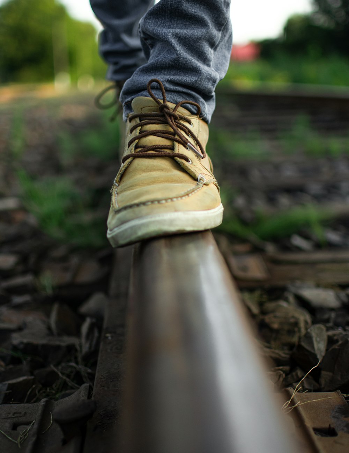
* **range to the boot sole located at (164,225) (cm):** 46.0
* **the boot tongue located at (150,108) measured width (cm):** 6.1
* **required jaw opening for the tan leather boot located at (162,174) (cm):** 9.2
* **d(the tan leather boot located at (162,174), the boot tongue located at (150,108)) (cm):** 9.9
